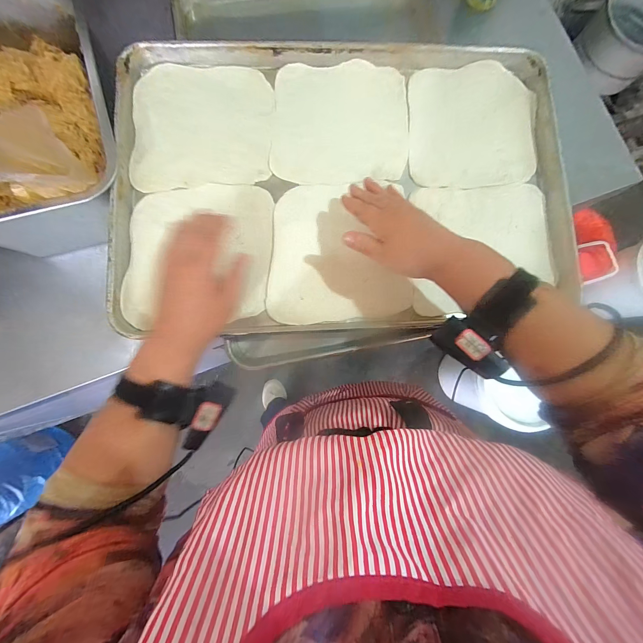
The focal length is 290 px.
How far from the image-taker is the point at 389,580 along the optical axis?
15.4 cm

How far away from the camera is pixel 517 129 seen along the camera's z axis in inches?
16.90

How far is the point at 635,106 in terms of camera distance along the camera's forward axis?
105.1 cm

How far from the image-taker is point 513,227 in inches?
15.98

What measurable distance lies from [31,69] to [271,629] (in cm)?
71.8

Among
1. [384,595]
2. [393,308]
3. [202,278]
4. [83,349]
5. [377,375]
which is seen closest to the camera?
[384,595]

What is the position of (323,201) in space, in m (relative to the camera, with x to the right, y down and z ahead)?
(0.003, -0.168, 0.405)

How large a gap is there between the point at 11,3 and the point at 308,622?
805 millimetres

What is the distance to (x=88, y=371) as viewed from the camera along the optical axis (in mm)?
596

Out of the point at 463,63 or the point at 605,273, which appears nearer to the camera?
the point at 463,63

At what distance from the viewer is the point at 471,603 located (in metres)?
0.14

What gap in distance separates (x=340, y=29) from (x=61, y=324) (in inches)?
29.58

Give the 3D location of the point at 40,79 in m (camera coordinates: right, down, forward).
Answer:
(-0.414, -0.356, 0.428)

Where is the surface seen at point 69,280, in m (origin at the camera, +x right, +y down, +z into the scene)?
(-0.466, -0.076, 0.536)

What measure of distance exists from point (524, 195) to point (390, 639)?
50.1 centimetres

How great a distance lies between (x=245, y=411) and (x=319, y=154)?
1038 millimetres

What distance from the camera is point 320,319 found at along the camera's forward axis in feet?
1.27

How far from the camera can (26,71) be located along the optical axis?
42.6cm

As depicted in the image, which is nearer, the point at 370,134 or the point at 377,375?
the point at 370,134

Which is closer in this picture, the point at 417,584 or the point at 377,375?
the point at 417,584

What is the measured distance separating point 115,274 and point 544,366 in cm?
47.0

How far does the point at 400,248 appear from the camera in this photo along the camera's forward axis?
0.964 feet

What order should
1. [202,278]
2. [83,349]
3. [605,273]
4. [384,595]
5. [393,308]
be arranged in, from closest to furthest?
[384,595]
[202,278]
[393,308]
[83,349]
[605,273]
